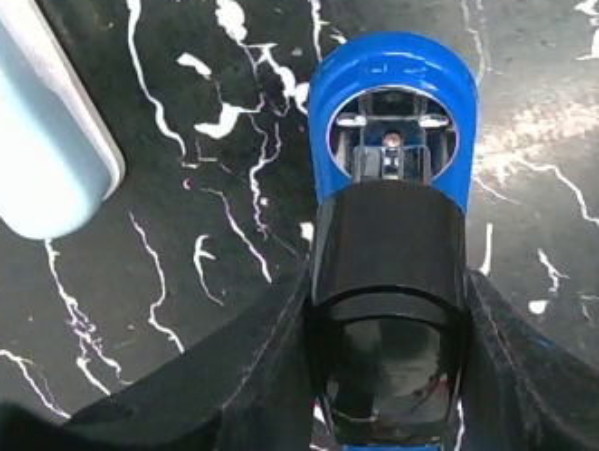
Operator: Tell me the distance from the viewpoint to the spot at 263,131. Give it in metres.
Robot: 0.243 metres.
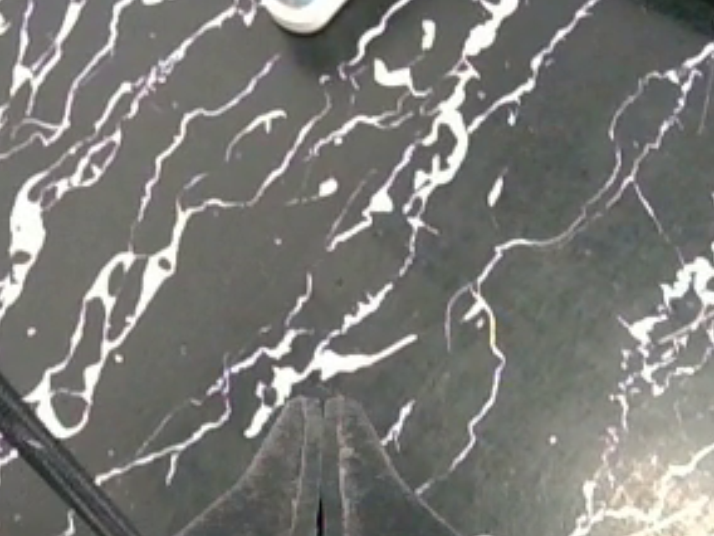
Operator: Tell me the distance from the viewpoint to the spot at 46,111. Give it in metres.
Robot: 0.399 metres.
